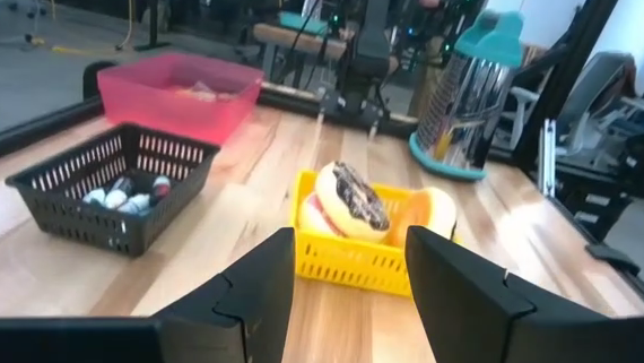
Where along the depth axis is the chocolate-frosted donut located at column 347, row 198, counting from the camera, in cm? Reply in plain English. The chocolate-frosted donut located at column 347, row 198 lies at roughly 30.4 centimeters from the camera.
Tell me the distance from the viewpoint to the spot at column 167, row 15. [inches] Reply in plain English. From the viewpoint of this photo, the spot at column 167, row 15 is 151.9 inches away.
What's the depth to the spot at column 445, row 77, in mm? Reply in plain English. In this image, the depth of the spot at column 445, row 77 is roughly 601 millimeters.
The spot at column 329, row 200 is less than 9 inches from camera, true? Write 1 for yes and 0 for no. 0
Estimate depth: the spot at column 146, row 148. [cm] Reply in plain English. Along the camera's viewing axis, the spot at column 146, row 148 is 40.8 centimeters out.
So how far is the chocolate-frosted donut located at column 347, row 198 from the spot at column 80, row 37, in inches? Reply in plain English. The direct distance between the chocolate-frosted donut located at column 347, row 198 and the spot at column 80, row 37 works out to 173.4 inches.
